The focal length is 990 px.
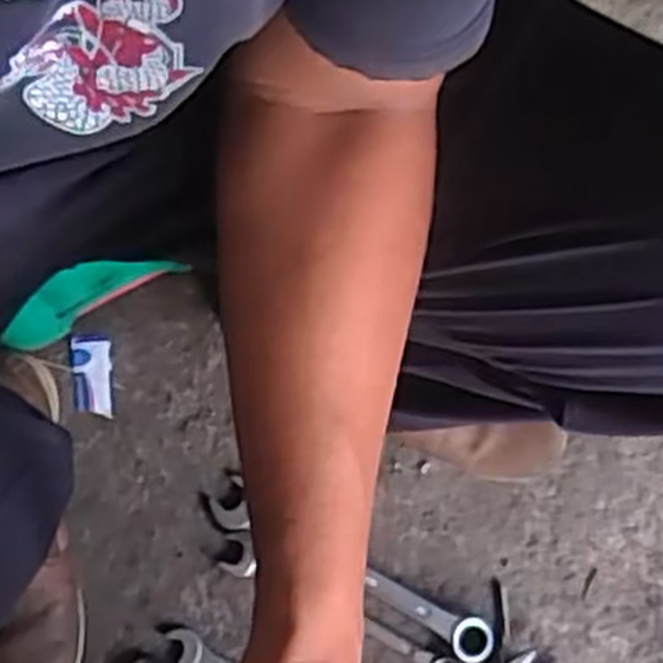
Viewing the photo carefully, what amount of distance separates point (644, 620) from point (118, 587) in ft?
1.43

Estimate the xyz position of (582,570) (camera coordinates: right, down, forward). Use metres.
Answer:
(0.208, 0.199, 0.817)

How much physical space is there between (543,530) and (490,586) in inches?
2.50

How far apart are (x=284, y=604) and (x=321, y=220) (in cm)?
14.7

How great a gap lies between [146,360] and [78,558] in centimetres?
17.3

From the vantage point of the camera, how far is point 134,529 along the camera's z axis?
0.81 m

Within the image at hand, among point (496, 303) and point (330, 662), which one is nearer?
point (330, 662)

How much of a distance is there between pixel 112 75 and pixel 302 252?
0.10 metres

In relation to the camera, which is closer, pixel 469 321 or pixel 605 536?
pixel 469 321

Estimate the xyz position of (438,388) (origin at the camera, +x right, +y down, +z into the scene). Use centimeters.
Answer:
(5.8, 3.1, 53.5)

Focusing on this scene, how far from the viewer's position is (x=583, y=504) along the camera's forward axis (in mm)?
825

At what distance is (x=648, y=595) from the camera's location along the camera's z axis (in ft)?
2.68

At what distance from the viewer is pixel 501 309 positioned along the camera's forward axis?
42.4 cm

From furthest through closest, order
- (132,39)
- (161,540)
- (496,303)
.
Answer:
(161,540) → (496,303) → (132,39)

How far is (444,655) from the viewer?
2.610 feet

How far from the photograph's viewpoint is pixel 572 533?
2.695 feet

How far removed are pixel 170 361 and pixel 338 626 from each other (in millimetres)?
490

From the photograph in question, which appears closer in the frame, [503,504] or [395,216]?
[395,216]

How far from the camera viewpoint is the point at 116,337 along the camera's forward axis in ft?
2.73

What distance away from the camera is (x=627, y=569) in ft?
2.69

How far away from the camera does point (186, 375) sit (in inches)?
32.75

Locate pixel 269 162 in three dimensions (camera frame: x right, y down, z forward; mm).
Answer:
(-25, -67, 392)

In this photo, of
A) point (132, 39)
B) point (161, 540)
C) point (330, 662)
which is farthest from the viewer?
point (161, 540)
